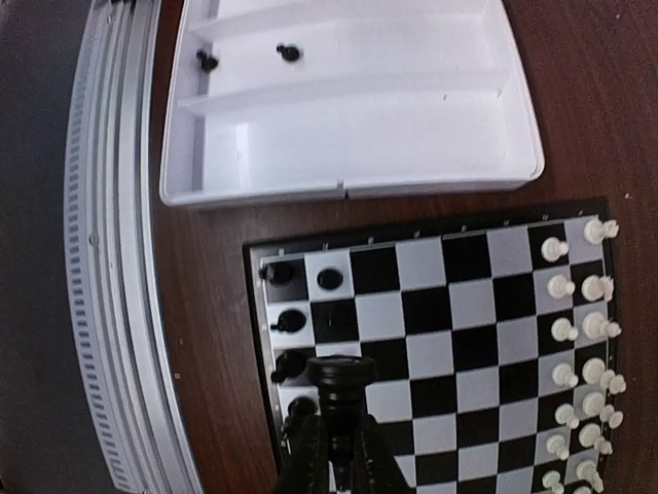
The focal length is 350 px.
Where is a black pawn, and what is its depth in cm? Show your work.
Pixel: (291, 362)
Edges: (277, 357), (296, 376)
Size in the image = sqrt((296 - 277)^2 + (376 - 357)^2) = 27 px
True size: about 1.8 cm
Depth = focal length * true size / size in the image = 350 * 1.8 / 27 = 23.3 cm
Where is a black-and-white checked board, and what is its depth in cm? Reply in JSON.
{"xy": [442, 298], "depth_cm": 22.7}
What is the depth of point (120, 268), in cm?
28.5
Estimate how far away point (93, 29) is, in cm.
31.4
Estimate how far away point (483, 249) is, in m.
0.224
